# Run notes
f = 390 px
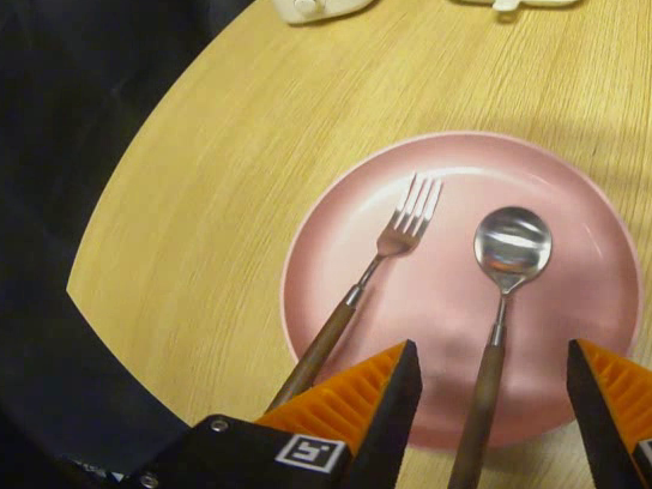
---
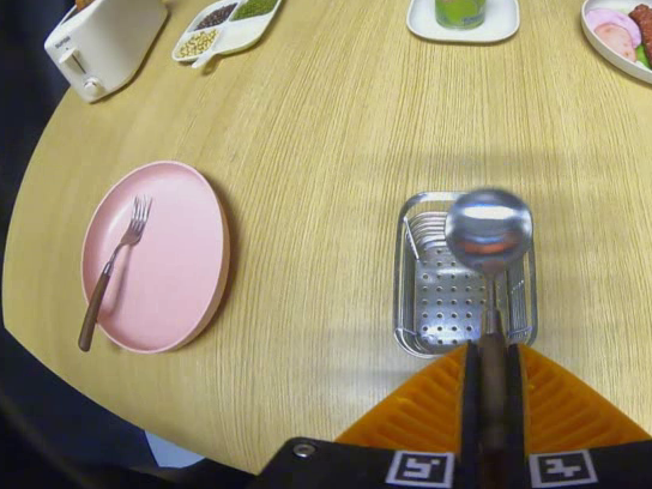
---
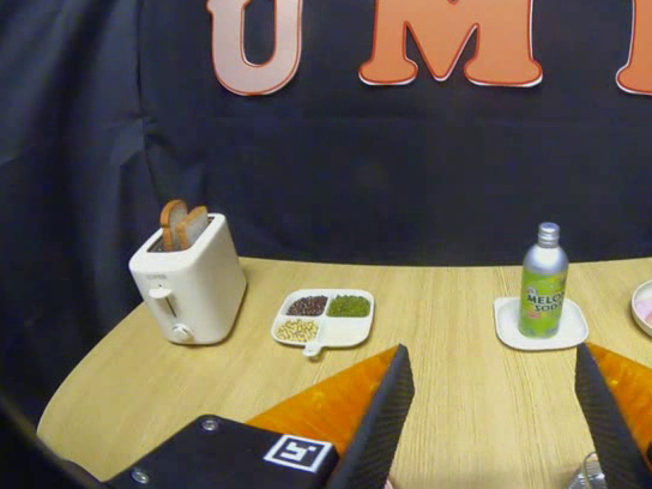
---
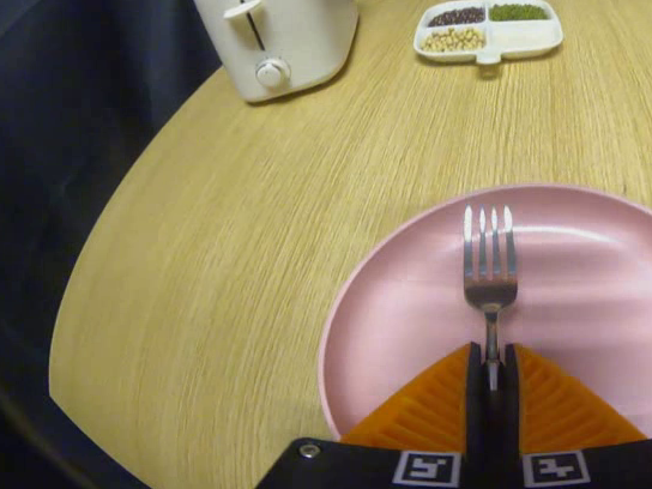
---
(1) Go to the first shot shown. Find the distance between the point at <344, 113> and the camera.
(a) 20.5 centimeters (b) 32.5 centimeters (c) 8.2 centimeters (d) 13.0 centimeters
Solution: b
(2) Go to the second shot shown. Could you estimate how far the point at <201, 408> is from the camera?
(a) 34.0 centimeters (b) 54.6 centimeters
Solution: a
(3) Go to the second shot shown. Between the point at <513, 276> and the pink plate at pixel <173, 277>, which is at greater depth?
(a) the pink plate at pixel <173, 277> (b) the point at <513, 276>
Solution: a
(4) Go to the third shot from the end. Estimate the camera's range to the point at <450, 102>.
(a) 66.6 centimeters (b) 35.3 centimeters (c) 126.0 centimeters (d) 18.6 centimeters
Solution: b
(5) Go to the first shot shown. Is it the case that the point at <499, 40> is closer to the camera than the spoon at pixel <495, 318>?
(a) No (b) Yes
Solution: a
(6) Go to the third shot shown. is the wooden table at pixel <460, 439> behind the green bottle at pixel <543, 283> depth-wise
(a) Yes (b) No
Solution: b
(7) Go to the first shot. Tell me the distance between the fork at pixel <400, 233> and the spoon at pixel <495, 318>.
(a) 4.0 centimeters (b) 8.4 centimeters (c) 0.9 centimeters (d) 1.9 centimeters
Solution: b
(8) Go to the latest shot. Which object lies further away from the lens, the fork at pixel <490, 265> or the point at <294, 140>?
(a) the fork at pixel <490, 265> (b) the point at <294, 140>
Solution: b
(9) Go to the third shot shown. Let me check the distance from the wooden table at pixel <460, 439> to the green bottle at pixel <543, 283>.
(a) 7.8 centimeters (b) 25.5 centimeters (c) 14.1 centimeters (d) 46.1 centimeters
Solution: b
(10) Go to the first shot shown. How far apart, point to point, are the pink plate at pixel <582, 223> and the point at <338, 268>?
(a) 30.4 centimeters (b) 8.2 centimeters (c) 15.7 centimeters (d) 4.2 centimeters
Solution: c
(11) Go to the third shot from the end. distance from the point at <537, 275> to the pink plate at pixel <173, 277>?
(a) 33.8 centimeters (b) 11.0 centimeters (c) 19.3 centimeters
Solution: a
